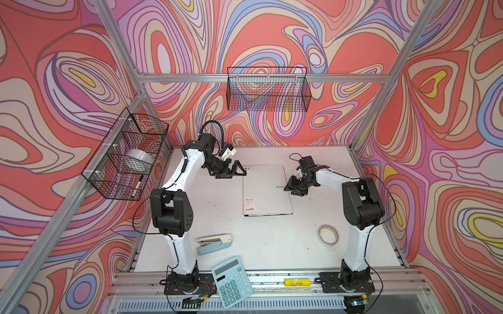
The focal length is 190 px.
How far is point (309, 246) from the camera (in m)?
0.845
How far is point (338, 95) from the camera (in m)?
1.032
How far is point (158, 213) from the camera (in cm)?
51.1
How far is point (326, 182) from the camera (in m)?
0.709
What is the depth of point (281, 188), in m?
1.033
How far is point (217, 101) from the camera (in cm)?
104.1
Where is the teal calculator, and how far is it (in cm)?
(233, 285), 72.6 cm
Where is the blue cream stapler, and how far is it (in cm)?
(212, 244), 81.9 cm
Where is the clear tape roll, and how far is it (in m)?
(320, 240), 0.846 m
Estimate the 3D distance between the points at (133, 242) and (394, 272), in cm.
114.5
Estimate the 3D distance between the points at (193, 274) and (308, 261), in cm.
47.2
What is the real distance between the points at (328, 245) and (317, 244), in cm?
4.7
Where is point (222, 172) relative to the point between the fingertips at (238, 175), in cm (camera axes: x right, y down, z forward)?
-5.7, -1.8, -8.6
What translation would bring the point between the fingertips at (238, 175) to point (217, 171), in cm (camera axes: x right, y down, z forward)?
-7.7, -2.0, -8.2
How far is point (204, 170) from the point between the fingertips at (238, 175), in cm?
18.5
